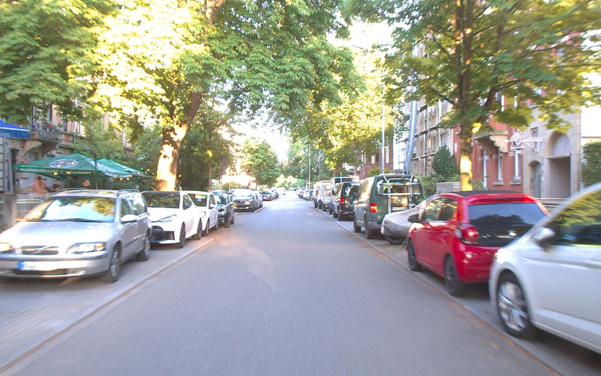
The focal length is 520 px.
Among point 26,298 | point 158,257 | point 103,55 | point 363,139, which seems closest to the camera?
point 26,298

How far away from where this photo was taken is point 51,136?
31115 mm

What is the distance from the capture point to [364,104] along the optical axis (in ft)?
124

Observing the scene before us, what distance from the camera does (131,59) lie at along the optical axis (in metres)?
14.2

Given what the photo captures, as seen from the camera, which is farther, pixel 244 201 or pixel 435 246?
pixel 244 201

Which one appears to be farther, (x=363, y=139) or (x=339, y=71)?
(x=363, y=139)

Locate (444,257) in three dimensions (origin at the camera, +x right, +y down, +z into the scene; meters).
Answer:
(2.19, 1.01, 7.91)

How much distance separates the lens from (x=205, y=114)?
30.7 metres

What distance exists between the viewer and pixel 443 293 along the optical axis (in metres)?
7.67

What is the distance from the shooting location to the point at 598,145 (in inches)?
771

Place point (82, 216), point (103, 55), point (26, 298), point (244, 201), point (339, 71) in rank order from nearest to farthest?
point (26, 298) < point (82, 216) < point (103, 55) < point (339, 71) < point (244, 201)

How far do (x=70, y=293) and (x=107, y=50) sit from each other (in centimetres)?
869

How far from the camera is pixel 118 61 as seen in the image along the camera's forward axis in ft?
46.0

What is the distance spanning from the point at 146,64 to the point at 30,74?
3134mm

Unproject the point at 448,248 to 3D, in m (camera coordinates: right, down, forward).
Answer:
(2.16, 0.84, 7.58)

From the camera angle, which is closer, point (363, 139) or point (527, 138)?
point (527, 138)

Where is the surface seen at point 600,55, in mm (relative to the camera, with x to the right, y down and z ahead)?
(6279, -2648, 10802)

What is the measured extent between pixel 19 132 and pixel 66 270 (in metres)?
18.3

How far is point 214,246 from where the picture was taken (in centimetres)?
1452

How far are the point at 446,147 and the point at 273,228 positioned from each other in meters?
17.8

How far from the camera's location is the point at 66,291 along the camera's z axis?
7663 millimetres

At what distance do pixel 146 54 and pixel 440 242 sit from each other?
10.5 metres

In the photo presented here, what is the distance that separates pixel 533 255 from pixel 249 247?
9.59 meters
